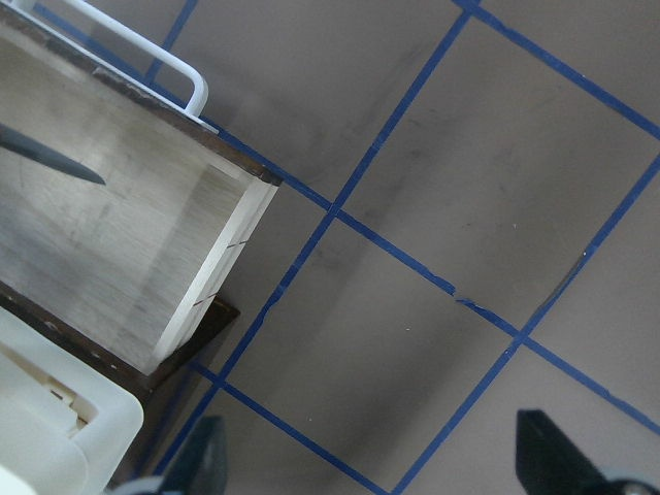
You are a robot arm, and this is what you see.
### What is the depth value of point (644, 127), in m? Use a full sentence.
By my estimate, point (644, 127) is 0.462 m from the camera.

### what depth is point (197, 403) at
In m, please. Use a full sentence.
From the viewpoint of this photo, point (197, 403) is 0.558 m away.

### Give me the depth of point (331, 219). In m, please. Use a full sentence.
The camera is separated from point (331, 219) by 0.511 m.

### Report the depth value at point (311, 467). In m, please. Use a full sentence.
From where the picture was taken, point (311, 467) is about 0.553 m away.

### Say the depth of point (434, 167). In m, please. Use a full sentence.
Looking through the camera, point (434, 167) is about 0.491 m away.

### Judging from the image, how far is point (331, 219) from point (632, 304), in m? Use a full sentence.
The vector from point (331, 219) to point (632, 304) has a length of 0.322 m.

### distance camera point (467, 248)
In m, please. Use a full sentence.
The range from the camera to point (467, 248) is 0.498 m.

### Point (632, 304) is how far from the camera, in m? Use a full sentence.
Measured from the camera, point (632, 304) is 0.486 m away.

